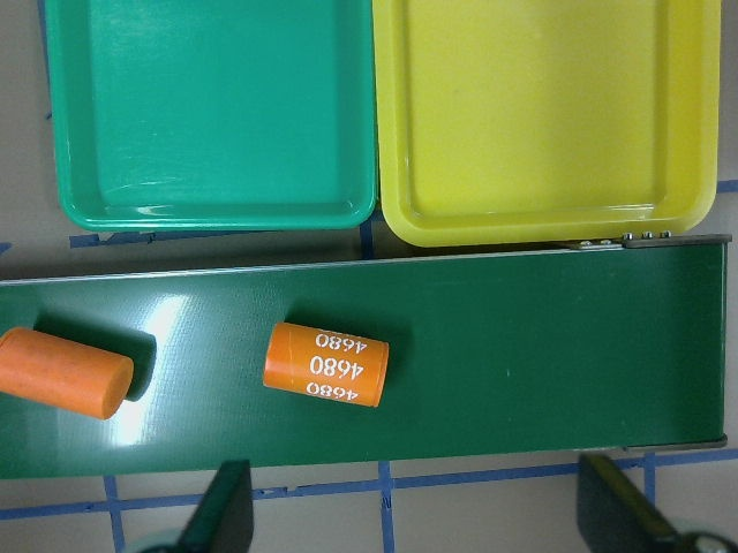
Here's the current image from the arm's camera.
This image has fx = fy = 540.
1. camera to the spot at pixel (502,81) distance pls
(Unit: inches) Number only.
17.1
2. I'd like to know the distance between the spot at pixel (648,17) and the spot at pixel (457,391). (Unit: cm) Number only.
33.5
